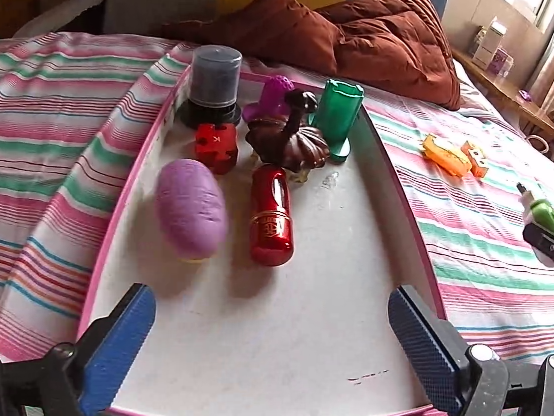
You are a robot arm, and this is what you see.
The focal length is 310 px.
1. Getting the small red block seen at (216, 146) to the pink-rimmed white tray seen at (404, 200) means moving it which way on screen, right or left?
right
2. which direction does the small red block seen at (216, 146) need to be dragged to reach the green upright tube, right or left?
right
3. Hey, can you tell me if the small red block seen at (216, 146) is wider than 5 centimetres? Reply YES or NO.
NO
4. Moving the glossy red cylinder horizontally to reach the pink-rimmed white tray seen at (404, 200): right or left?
right
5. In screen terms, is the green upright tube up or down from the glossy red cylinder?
up
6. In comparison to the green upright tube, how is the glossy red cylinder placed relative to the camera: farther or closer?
closer
